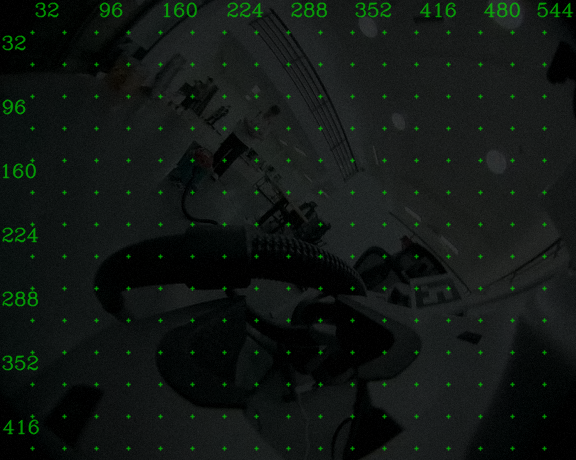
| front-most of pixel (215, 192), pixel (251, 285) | pixel (251, 285) |
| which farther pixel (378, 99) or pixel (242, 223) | pixel (378, 99) |
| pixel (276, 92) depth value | 3.29 meters |
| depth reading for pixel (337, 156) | 5.16 meters |
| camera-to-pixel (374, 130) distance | 4.74 meters |
